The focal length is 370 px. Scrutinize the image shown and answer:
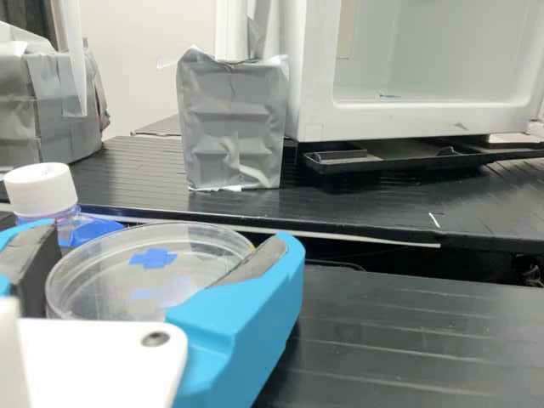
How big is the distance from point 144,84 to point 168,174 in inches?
29.38

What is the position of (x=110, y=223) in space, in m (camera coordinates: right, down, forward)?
(-0.124, 0.015, 0.281)

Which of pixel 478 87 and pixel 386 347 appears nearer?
pixel 386 347

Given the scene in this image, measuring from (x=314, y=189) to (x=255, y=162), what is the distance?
6.3cm

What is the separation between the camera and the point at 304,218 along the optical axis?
292 mm

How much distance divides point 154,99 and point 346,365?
102.9 cm

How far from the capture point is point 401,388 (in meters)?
0.14

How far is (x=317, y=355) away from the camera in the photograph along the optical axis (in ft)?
0.49

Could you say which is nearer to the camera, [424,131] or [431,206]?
[431,206]

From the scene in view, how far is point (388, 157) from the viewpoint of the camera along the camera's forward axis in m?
0.40

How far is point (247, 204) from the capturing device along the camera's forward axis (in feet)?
1.05

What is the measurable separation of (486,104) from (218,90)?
0.31 metres

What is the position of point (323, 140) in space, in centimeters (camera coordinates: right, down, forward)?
(4.7, -6.2, 36.3)

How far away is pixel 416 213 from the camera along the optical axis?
302 mm

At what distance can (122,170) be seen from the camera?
1.323 feet

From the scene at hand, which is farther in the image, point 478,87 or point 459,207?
point 478,87

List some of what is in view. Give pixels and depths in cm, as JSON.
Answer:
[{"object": "white-capped bottle", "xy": [40, 190], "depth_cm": 24.2}]

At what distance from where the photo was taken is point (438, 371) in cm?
14.5
